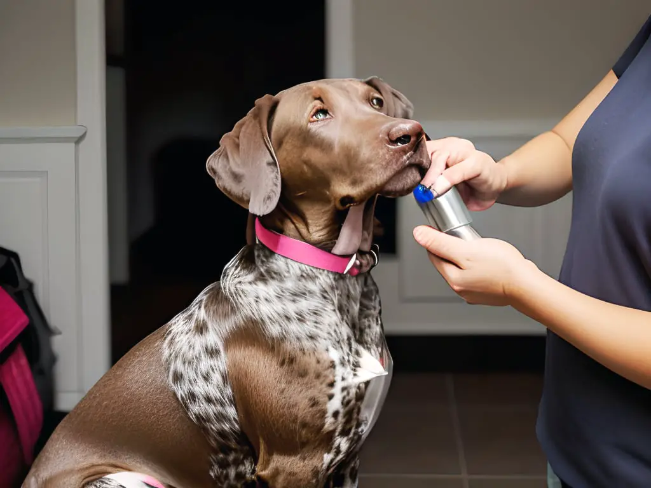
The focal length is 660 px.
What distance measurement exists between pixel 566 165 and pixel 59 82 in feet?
7.55

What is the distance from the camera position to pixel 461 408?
2.75 m

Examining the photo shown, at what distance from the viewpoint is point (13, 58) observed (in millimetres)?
2865

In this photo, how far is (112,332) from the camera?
302 cm

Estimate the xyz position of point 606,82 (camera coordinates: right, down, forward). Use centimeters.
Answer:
(54, -31, 129)

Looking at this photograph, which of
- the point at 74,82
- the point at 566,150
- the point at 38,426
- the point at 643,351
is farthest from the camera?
the point at 74,82

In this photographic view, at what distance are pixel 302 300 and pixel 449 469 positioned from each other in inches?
50.5

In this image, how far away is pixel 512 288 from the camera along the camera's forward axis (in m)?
1.01

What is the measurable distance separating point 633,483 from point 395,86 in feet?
7.14

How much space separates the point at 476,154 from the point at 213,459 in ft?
2.57

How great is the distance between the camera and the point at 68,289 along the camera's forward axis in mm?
2861

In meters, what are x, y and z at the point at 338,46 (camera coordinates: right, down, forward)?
(0.06, -0.86, 2.89)

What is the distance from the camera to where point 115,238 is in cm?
309

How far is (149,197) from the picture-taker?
3.11 metres

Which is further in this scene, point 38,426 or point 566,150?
point 38,426

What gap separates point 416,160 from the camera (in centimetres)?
116

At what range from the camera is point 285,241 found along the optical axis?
130 cm

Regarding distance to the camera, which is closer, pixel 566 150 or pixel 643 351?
pixel 643 351

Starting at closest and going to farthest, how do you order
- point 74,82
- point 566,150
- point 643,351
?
point 643,351, point 566,150, point 74,82

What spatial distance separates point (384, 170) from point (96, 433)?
759 millimetres

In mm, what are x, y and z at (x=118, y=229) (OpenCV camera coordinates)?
(-962, -69, 3088)

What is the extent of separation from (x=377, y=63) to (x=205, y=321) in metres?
1.91
